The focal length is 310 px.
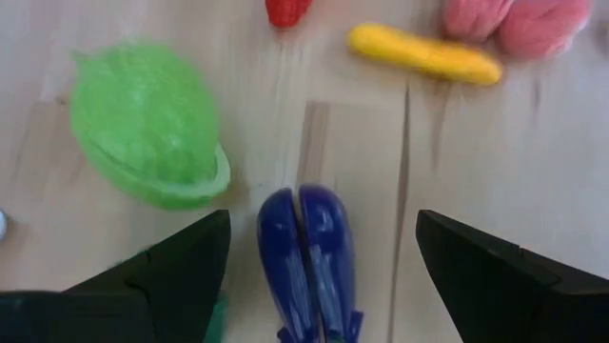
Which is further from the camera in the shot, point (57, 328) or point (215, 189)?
point (215, 189)

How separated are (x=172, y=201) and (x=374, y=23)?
0.384ft

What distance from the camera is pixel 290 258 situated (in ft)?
0.324

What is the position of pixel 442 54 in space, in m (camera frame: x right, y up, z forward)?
(0.058, 0.048, 0.128)

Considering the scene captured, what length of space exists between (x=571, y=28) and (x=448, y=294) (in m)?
0.110

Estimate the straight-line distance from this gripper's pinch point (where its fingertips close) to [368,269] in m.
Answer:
0.032

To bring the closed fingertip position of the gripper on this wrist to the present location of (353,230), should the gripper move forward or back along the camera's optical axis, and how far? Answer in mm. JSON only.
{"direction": "forward", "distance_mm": 19}

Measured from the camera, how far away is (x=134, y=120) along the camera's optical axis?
0.095 m

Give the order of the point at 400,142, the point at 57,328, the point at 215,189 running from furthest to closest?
the point at 400,142, the point at 215,189, the point at 57,328

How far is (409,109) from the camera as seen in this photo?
136 mm

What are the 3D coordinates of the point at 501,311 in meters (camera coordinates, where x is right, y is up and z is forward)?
(0.046, -0.032, 0.070)

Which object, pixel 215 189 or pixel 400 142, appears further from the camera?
pixel 400 142

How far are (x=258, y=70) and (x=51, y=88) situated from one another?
0.332ft

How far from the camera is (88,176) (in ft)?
0.459

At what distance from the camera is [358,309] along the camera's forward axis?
0.123m

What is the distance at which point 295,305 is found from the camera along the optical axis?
97 mm

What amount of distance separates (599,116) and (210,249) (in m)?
0.164

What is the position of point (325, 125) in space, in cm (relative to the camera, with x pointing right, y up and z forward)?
(1.0, 2.0, 13.7)

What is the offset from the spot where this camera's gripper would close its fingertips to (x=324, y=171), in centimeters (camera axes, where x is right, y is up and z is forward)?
(-0.1, 1.8, 2.4)

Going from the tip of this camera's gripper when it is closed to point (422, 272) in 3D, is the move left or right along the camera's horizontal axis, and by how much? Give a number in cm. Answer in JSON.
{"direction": "right", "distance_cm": 3.8}

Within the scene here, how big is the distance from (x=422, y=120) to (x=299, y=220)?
7.2 cm

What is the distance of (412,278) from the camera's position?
12.4 cm

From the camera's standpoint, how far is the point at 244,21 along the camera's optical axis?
0.148 m

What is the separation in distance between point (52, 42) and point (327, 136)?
145mm

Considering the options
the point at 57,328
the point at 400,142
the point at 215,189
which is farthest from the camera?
the point at 400,142

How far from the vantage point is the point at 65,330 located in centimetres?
3.9
